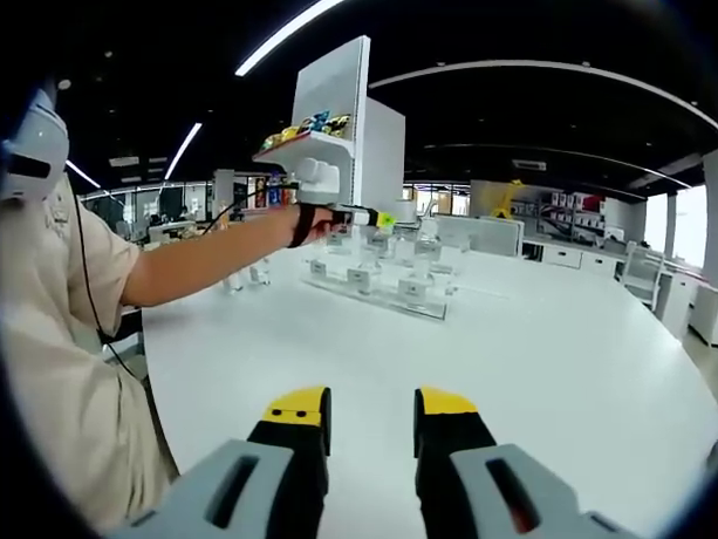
(1) Is it the point at <273, 205> or the point at <439, 172> that's farther from the camera?
Solution: the point at <439, 172>
(2) Camera distance of the point at <180, 382>?
Solution: 19.2 centimetres
(3) Which is closer to the camera if you compare the point at <280, 414> and the point at <347, 96>?
Solution: the point at <280, 414>
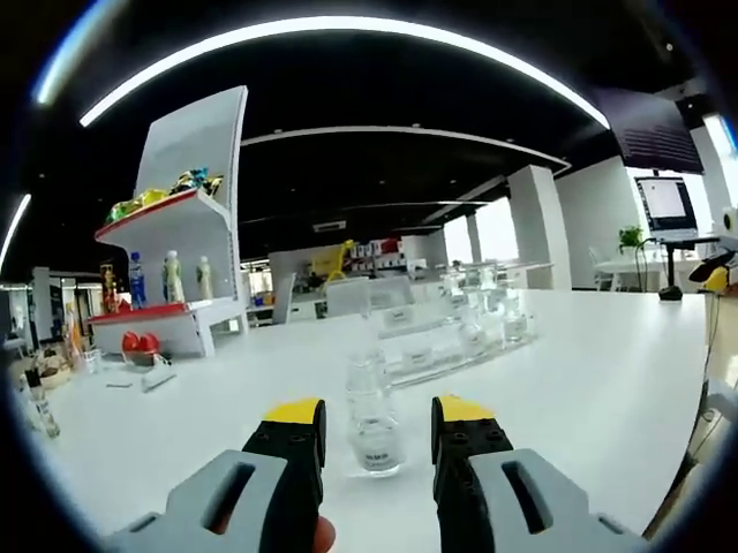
(4) Is it the point at <307, 258> or the point at <570, 207> that's farther from the camera?
Solution: the point at <307, 258>
(5) Camera distance of the point at <424, 389>?
Solution: 32.0 centimetres
(6) Which is closer to the camera if you compare the point at <405, 133> and the point at <564, 362>?
Solution: the point at <564, 362>
